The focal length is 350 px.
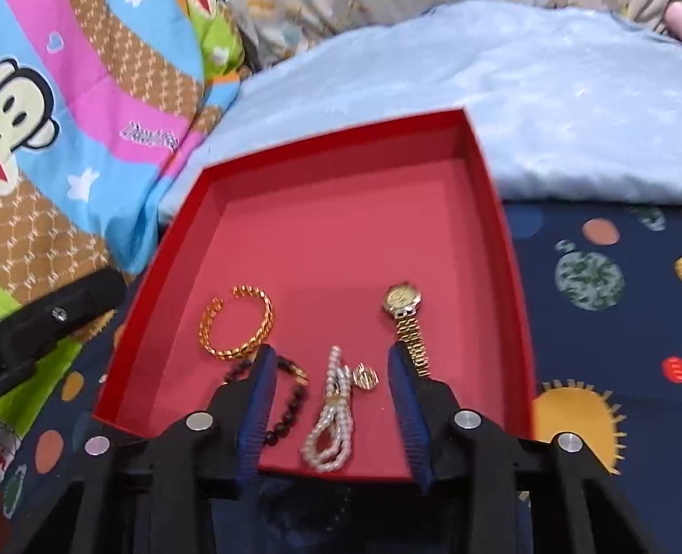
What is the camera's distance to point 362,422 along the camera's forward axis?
0.574 feet

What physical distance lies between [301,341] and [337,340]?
0.024m

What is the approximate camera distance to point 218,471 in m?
0.066

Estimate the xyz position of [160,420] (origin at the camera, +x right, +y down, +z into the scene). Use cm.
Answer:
(-12.6, 10.2, 21.0)

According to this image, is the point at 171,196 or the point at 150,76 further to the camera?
the point at 150,76

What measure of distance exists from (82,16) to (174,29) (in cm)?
21.1

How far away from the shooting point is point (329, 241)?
0.262 meters

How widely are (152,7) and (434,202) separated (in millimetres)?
730

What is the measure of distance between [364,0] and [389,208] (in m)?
0.894

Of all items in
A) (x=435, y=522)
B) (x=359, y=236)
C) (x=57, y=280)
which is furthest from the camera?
(x=57, y=280)

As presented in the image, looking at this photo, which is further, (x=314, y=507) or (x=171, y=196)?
(x=171, y=196)

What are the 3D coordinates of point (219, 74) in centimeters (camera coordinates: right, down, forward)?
(-30.1, -50.6, 73.5)

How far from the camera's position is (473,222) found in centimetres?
22.8

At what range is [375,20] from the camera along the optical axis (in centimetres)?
82.4

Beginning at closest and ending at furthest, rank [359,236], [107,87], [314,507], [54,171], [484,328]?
[314,507]
[484,328]
[359,236]
[54,171]
[107,87]

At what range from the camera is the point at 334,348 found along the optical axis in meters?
0.203

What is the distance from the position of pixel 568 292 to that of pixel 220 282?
25.7 centimetres

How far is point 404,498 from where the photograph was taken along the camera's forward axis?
0.467ft

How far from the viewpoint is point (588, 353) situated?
0.526ft

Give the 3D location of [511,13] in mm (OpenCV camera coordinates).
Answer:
(439, -661, 625)

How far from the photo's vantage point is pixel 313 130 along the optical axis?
0.408 meters

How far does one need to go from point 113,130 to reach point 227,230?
0.356 metres

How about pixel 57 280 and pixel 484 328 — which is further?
pixel 57 280
